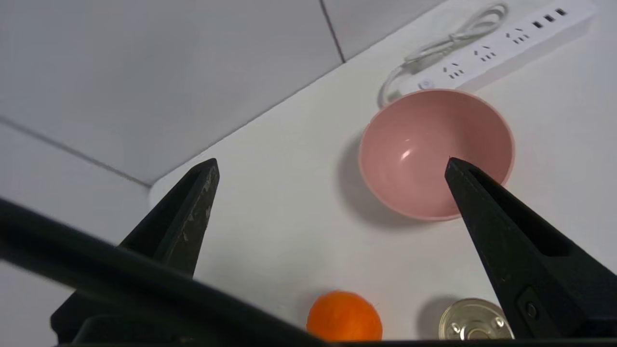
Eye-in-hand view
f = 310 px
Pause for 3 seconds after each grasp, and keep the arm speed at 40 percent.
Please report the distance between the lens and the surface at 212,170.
Looks like 0.112 m.
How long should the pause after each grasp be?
3 seconds
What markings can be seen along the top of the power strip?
It has a row of small dark socket holes along it.
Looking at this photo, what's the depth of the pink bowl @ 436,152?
Depth: 0.386 m.
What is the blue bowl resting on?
The bowl is pink rather than blue, and it rests on a white surface.
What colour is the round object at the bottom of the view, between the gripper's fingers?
It is bright orange.
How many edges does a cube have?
A cube has twelve edges.
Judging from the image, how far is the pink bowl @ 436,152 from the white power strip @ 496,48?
My estimate is 0.149 m.
